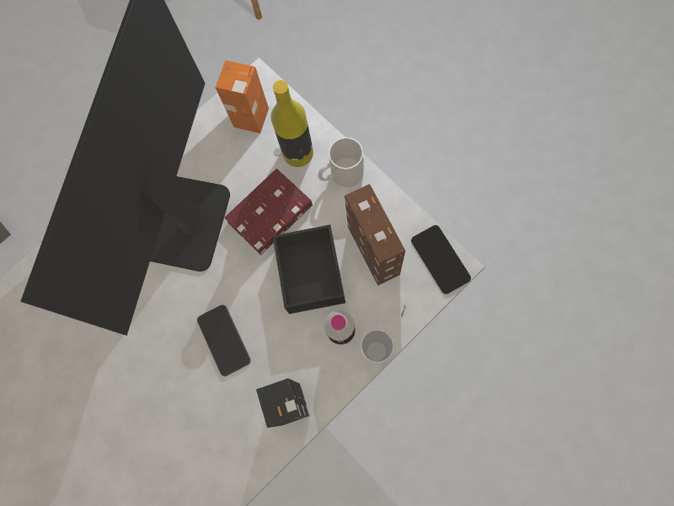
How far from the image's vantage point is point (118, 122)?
38.78 inches

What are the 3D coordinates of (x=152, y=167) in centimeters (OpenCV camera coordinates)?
(-36.2, -16.7, 113.3)

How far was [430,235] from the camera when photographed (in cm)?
135.0

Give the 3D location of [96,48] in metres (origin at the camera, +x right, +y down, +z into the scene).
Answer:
(-1.067, -0.907, 2.568)

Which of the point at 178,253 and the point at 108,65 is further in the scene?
the point at 178,253

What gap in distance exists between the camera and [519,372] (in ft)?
6.907

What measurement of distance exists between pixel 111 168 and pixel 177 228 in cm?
40.2

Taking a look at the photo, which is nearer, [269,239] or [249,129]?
[269,239]

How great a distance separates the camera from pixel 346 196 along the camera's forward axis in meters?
1.172

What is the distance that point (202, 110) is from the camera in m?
1.478

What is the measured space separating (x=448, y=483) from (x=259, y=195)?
127.7cm

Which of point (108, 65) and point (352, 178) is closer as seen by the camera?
point (108, 65)

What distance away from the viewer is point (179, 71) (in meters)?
1.183

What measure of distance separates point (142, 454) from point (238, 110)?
0.803m

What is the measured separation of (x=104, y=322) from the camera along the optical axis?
42.38 inches

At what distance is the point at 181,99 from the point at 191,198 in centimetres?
26.8

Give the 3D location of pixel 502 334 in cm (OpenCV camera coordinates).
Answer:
(61.4, 30.1, 214.5)

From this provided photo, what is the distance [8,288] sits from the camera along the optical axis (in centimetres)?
137.7

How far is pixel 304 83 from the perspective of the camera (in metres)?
2.468

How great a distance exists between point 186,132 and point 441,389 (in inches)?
52.35

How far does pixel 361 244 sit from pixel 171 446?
605 mm
